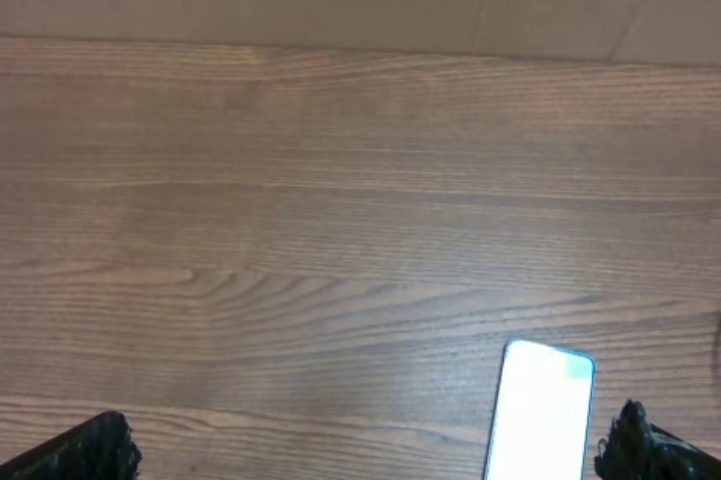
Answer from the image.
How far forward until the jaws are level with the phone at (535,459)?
22.0 cm
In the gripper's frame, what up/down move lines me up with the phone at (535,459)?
Down: 24.3 cm
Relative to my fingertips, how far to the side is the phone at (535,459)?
Right: 12.7 cm
